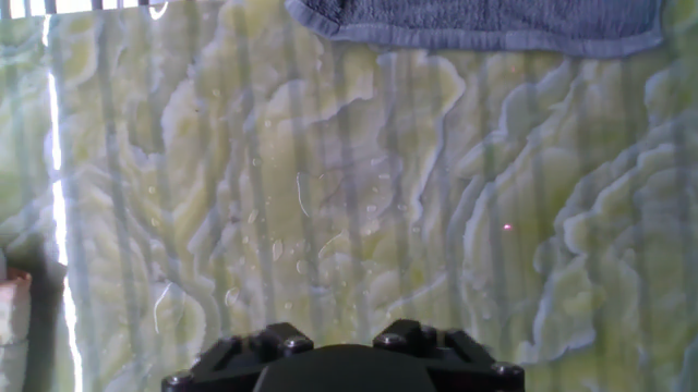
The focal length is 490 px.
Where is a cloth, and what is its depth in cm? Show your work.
Location: (602, 28)
Edge pixels: (310, 28), (660, 28)
Size in pixels = 660 − 310 = 350 px
Real size ≈ 29.0 cm
Distance from the camera = focal length × real size ÷ size in pixels = 490 × 29.0 ÷ 350 = 40.6 cm
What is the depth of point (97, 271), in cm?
43.1
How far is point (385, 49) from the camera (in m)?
0.419
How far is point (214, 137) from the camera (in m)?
0.424
